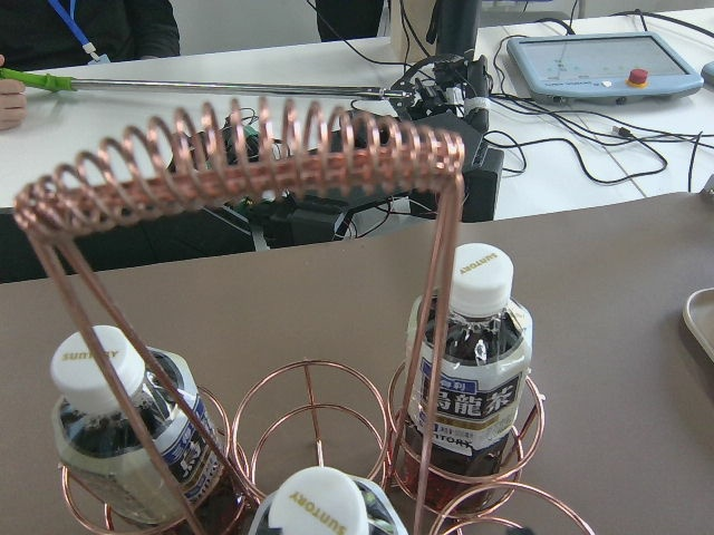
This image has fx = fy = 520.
From the camera's viewpoint, the closer of the spot at (499,67) and the spot at (511,402) is the spot at (511,402).
The range from the camera to the spot at (666,47) is 969 mm.
From where the picture was taken, the spot at (357,75) is about 976 mm away.
